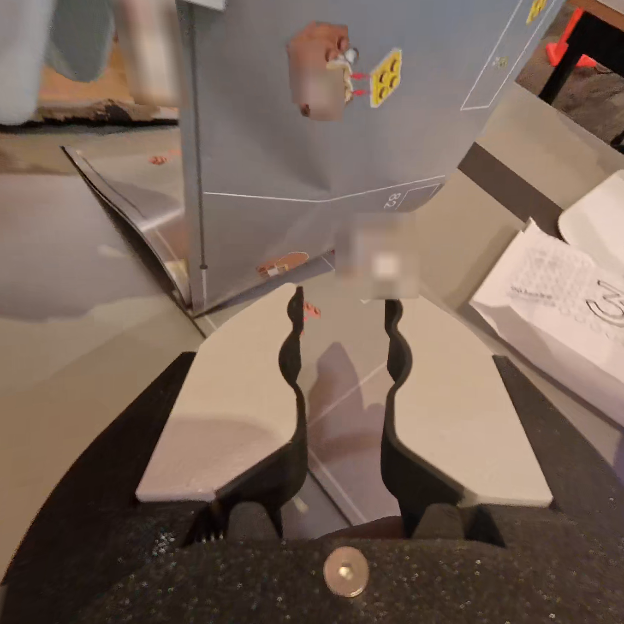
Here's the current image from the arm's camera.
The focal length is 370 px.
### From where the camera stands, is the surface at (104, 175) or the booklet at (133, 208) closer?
The nearer one is the booklet at (133, 208).

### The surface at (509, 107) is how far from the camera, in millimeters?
375 mm from the camera.

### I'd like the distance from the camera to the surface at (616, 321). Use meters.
0.199 m or so.

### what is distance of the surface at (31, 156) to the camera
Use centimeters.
Depth: 25.9 cm.

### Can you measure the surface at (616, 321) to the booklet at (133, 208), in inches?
About 10.7 in, straight-line.

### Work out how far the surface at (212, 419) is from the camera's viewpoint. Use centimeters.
I'd estimate 7.8 cm.

